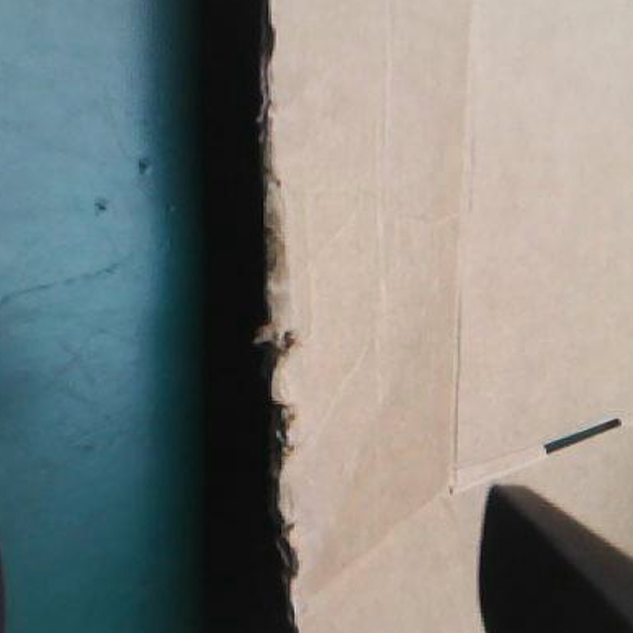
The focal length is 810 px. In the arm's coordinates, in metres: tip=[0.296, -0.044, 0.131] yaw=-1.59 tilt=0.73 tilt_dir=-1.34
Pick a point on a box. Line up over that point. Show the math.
Box: at (499, 234)
Spot straight below the gripper: (51, 461)
Error right in the picture ≈ 0.159 m
Error up in the picture ≈ 0.035 m
Picture right, in the arm's axes = (cos(yaw), sin(yaw)) = (cos(-1.59), sin(-1.59)) = (-0.019, -1.000)
Picture up, in the arm's axes = (-sin(yaw), cos(yaw)) = (1.000, -0.019)
Move = error right · picture right + error up · picture up = 0.159 · (-0.019, -1.000) + 0.035 · (1.000, -0.019) = (0.032, -0.160) m
New position = tip + move = (0.296, -0.044) + (0.032, -0.160) = (0.328, -0.204) m
Distance to move = √(0.032² + (-0.160)²) = 0.163 m
Lined up already (within 0.02 m)? 0.163 ≥ 0.02, so no
